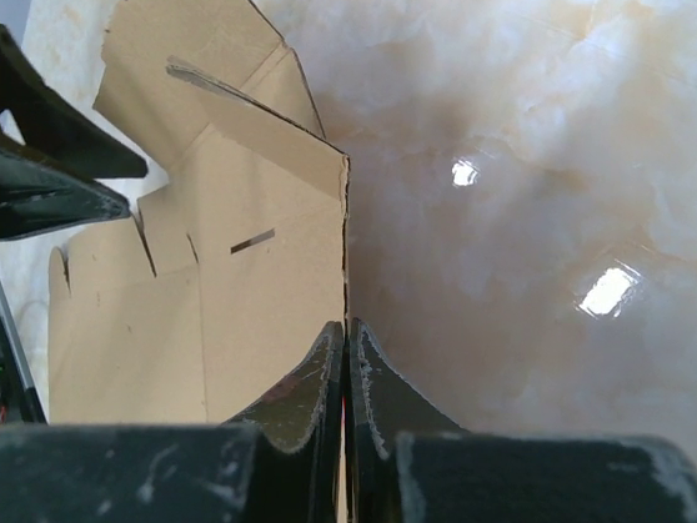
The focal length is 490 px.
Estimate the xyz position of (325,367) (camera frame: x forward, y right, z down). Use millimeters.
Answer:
(104, -5, 23)

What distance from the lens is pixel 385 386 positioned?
0.094m

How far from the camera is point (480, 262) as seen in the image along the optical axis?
0.198 meters

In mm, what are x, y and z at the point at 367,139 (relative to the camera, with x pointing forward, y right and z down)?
(240, 10, -60)

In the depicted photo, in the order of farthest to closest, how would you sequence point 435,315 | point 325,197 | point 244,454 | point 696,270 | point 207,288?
point 207,288
point 325,197
point 435,315
point 696,270
point 244,454

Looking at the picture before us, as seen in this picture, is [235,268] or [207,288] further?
[207,288]

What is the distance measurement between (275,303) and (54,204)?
15.6 cm

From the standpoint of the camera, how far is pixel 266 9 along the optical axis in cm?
29.7

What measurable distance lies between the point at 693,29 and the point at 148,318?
370 millimetres

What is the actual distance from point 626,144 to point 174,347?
0.999ft

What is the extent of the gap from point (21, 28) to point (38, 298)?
1.238ft

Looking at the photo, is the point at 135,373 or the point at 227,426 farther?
the point at 135,373

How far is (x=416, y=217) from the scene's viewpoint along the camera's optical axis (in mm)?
220

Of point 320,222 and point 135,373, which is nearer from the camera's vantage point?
point 320,222

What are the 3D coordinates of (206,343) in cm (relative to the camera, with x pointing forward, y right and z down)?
(32.0, -9.2, 5.4)

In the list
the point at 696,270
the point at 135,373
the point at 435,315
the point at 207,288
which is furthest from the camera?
the point at 135,373

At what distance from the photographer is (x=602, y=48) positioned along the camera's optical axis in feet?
0.553

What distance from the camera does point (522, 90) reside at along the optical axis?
18.8cm

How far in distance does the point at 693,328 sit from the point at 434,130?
125 mm

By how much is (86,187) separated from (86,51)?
26.7 centimetres

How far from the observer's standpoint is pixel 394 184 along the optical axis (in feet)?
0.751

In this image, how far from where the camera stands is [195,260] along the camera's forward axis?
0.334 m

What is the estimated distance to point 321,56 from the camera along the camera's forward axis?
0.264 metres
